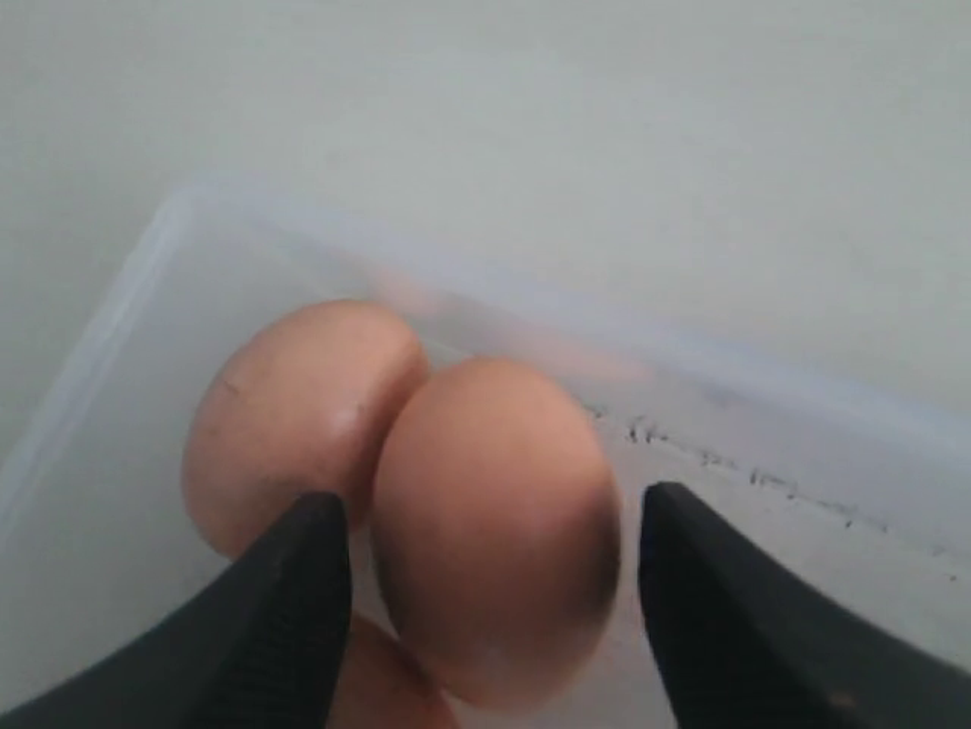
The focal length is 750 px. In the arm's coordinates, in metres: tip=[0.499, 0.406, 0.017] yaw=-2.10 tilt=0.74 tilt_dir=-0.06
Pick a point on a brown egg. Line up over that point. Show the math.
Brown egg: pixel (496, 523)
Spot straight below the gripper: (493, 545)
Offset right in the image ~ 0.004 m
Offset up in the image ~ 0.003 m
Image right, in the arm's axes = (cos(yaw), sin(yaw)) = (cos(-2.10), sin(-2.10)) = (-0.505, -0.863)
Image up, in the arm's axes = (-sin(yaw), cos(yaw)) = (0.863, -0.505)
Move = offset right * image right + offset up * image up = 0.004 * (-0.505, -0.863) + 0.003 * (0.863, -0.505) = (0.001, -0.005) m
Goal = tip + move = (0.499, 0.406) + (0.001, -0.005) = (0.500, 0.401) m
Distance to move = sqrt(0.001**2 + (-0.005)**2) = 0.005 m
Lined up before moving (within 0.02 m)? 0.005 < 0.02, so yes
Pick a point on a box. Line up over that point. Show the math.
Box: pixel (844, 477)
Spot straight below the gripper: (493, 545)
Offset right in the image ~ 0.055 m
Offset up in the image ~ 0.013 m
Image right, in the arm's axes = (cos(yaw), sin(yaw)) = (cos(-2.10), sin(-2.10)) = (-0.505, -0.863)
Image up, in the arm's axes = (-sin(yaw), cos(yaw)) = (0.863, -0.505)
Move = offset right * image right + offset up * image up = 0.055 * (-0.505, -0.863) + 0.013 * (0.863, -0.505) = (-0.017, -0.054) m
Goal = tip + move = (0.499, 0.406) + (-0.017, -0.054) = (0.482, 0.352) m
Distance to move = sqrt((-0.017)**2 + (-0.054)**2) = 0.057 m
Lined up before moving (within 0.02 m)? 0.057 >= 0.02, so no
